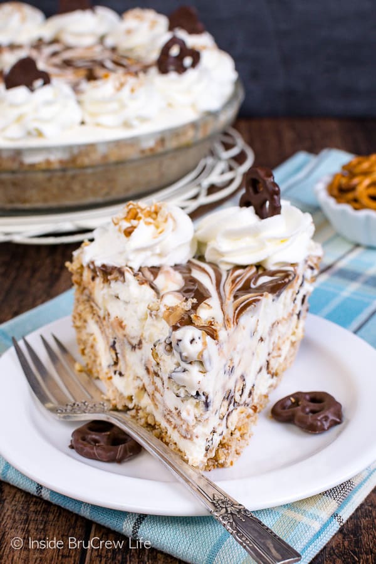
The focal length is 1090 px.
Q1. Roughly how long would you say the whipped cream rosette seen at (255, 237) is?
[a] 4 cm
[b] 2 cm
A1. [a] 4 cm

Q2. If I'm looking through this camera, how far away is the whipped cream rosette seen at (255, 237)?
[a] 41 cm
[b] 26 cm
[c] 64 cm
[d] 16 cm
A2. [a] 41 cm

